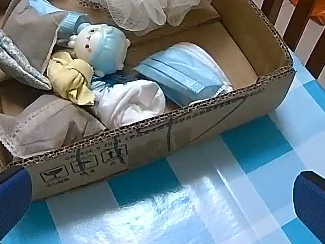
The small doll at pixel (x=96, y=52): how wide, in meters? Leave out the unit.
0.055
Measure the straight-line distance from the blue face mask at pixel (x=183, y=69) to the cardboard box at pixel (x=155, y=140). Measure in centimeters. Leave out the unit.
7.4
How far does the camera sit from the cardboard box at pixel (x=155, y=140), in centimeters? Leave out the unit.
32.3
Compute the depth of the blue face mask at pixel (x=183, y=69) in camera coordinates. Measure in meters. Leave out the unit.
0.363
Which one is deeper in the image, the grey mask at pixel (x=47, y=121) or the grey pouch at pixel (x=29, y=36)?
grey pouch
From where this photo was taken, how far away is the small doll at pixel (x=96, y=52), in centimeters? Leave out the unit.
36.4
